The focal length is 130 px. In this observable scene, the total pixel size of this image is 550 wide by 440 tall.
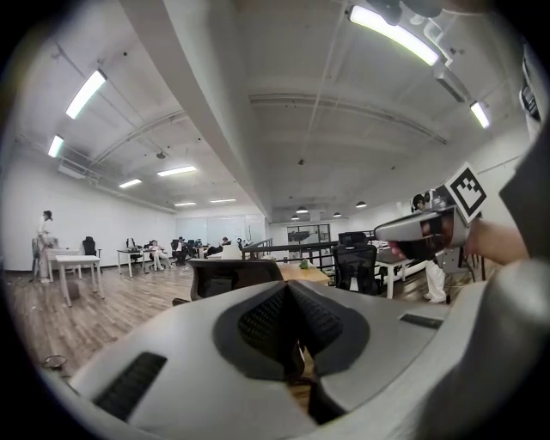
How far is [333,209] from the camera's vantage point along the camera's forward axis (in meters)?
6.25

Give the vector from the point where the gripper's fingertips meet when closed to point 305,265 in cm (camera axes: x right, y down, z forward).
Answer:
(30.7, 52.9, 141.3)

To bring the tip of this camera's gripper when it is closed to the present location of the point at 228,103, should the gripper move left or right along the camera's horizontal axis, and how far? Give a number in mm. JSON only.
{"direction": "left", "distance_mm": 518}

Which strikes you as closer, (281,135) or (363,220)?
(281,135)

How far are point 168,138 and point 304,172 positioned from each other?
13.659 feet

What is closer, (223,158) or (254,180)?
(223,158)

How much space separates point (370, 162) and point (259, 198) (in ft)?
12.71

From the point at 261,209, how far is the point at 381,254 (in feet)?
11.55

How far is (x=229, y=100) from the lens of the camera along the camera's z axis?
989mm

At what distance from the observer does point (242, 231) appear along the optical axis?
18.187 feet

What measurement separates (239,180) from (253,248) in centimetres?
115.7

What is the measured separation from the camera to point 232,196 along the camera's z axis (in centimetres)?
597.1

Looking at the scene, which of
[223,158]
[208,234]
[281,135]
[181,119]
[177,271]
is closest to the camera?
[223,158]

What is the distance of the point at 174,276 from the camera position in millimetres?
3044

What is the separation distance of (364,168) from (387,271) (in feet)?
13.57

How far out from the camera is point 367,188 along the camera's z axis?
5.61 metres

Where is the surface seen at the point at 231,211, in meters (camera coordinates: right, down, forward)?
(-2.211, -0.277, 5.725)

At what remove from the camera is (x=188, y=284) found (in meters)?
2.62

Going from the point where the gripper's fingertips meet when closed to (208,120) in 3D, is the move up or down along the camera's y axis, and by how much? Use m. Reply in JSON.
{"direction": "up", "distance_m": 0.843}

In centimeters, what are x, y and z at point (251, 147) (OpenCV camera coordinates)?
(-50.4, -125.1, 210.2)

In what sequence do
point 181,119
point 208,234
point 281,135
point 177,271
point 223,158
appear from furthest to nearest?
1. point 208,234
2. point 177,271
3. point 281,135
4. point 181,119
5. point 223,158

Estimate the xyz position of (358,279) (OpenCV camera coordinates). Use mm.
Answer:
(854, 672, 1199)

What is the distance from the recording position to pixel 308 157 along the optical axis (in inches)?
141.70

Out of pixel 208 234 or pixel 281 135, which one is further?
pixel 208 234

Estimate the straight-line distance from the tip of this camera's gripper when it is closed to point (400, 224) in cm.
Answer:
16.9

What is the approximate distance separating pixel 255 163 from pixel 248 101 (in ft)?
3.84

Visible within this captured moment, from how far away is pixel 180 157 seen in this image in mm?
3067
